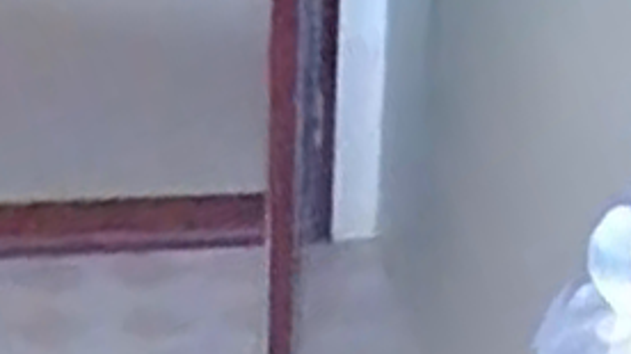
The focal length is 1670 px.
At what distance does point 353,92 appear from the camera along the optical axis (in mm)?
2868

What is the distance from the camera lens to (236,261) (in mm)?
2535

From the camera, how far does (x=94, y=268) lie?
2522 mm

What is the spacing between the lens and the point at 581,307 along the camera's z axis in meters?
1.013

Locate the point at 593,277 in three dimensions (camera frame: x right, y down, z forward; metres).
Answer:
(0.167, 0.060, 0.996)

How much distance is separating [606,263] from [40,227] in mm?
1716

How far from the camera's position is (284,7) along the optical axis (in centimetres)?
202.3

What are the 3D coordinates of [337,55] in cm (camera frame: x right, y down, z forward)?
(3.7, -20.6, 284.0)

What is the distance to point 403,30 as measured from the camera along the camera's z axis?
2889mm

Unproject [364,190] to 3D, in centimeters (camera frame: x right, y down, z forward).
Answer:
(8.4, 2.3, 286.1)

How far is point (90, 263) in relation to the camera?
2.514 meters

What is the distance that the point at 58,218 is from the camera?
8.667 feet

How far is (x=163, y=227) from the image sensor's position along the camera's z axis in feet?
8.549
